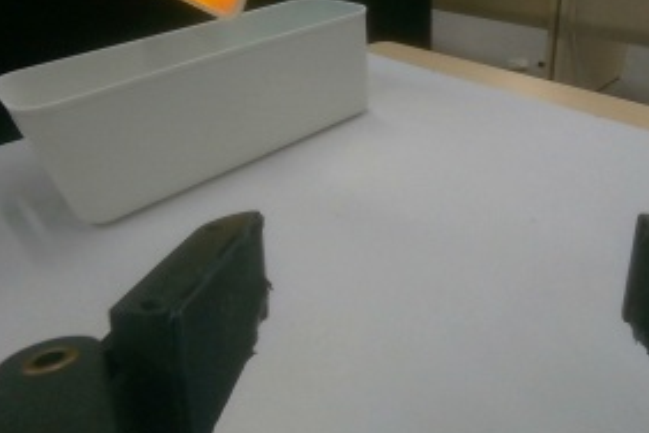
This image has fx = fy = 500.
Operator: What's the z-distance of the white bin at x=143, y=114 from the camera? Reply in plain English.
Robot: Close to 332 mm.
